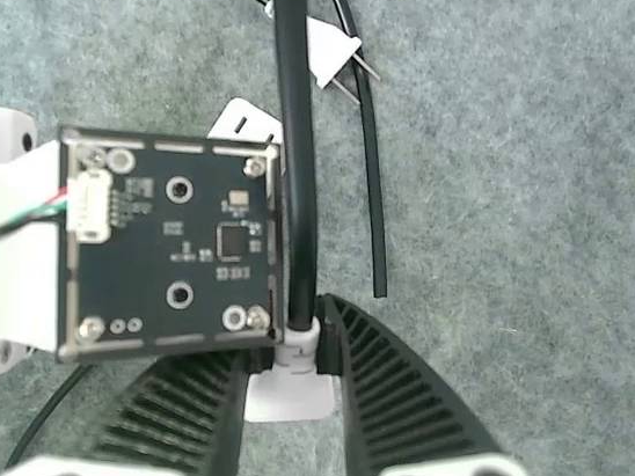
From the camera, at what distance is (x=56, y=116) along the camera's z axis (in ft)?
0.711

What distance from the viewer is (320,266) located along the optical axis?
0.719 feet

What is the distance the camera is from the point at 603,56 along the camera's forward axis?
0.755 ft

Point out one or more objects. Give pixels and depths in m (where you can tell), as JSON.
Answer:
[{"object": "thin black wire", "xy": [370, 176]}, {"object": "dark circuit board", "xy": [172, 247], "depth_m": 0.100}, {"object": "thick black cord", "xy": [292, 118]}, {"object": "loose two-prong plug", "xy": [330, 53], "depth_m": 0.208}]

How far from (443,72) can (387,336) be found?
0.154 meters

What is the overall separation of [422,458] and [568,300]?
0.549ft

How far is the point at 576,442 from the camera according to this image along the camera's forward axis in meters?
0.221

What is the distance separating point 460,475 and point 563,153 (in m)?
0.187

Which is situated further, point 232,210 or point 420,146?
point 420,146

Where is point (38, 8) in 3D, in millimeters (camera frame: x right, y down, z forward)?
(-117, -96, 219)

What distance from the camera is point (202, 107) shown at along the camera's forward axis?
220 millimetres

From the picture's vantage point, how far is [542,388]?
22.2 centimetres

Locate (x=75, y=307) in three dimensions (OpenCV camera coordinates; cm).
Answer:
(-4.1, 1.2, 9.1)

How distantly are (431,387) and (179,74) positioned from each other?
0.176 meters

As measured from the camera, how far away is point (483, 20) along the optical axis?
0.229 metres

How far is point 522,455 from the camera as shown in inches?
8.65

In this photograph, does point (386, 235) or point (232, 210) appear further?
point (386, 235)
